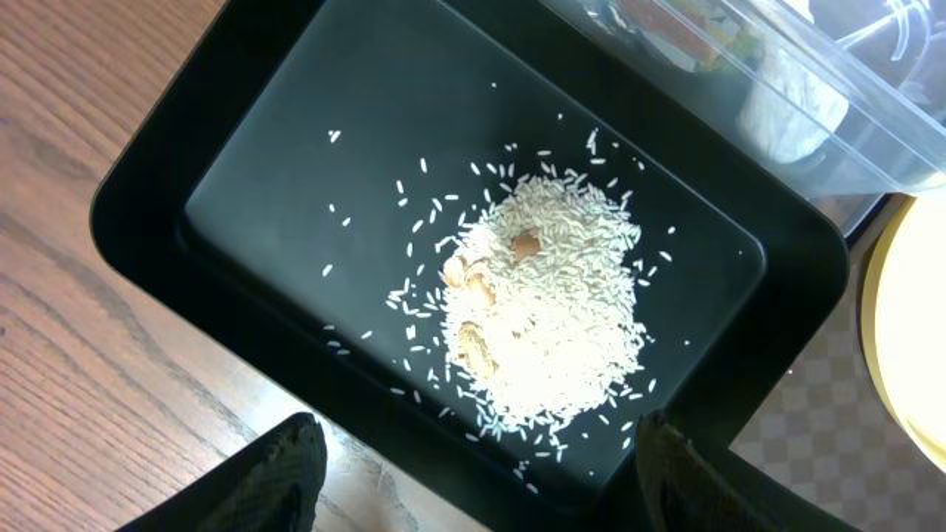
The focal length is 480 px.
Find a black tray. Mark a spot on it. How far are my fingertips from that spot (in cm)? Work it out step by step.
Where the fingertips would meet: pixel (472, 436), depth ≈ 9.5 cm
Black tray: pixel (218, 229), depth ≈ 22.7 cm
Forward = object depth - fingertip depth = 22.7 - 9.5 = 13.2 cm
Right of the fingertips ≈ -12.2 cm
Down from the fingertips ≈ -5.1 cm
Distance = √(forward² + right² + down²) = √(13.2² + (-12.2)² + (-5.1)²) = 18.7 cm
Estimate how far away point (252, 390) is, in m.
0.235
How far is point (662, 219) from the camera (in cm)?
23.0
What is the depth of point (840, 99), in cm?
14.5
